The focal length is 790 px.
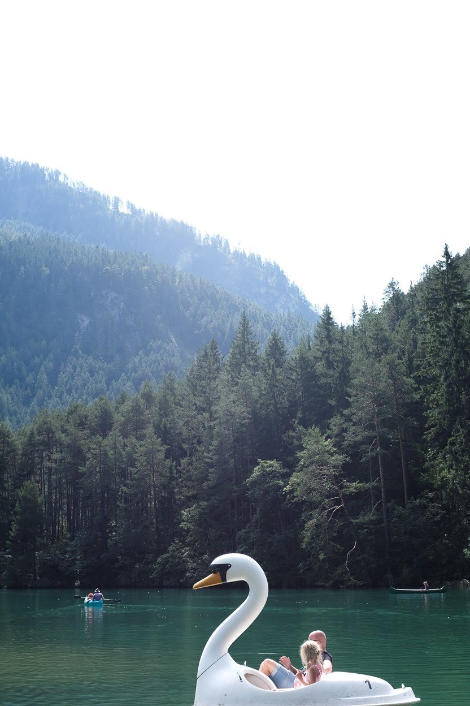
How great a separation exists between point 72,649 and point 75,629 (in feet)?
29.6

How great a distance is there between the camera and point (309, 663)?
1263cm

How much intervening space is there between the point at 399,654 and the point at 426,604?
21.1 meters

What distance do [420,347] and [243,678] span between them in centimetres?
6544

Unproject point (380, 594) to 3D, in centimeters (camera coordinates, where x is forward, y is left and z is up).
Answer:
(5270, -976, -1617)

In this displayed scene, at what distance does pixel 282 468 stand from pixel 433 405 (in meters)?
17.2

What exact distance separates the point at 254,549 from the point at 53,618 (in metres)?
30.7

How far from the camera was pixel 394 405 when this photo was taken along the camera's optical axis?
210 feet

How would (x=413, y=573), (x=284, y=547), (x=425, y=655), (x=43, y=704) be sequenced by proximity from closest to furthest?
(x=43, y=704)
(x=425, y=655)
(x=413, y=573)
(x=284, y=547)

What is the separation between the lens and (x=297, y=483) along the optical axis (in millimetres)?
64678

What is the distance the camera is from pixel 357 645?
25.2 meters

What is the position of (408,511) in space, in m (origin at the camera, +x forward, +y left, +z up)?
(60.26, -13.23, -12.08)

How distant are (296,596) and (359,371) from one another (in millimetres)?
20387

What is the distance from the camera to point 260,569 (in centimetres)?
1336

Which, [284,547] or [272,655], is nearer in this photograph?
[272,655]

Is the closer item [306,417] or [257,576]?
[257,576]

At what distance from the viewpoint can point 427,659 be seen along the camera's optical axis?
21.7 m

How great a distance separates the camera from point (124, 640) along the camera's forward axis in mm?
30233

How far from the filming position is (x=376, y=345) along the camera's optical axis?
70594 millimetres

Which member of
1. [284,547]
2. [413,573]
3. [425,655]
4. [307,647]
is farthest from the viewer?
[284,547]

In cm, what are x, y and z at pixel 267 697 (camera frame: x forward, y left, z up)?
(1231, -51, -543)

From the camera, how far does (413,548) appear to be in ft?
194

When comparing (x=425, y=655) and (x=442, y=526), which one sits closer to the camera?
(x=425, y=655)
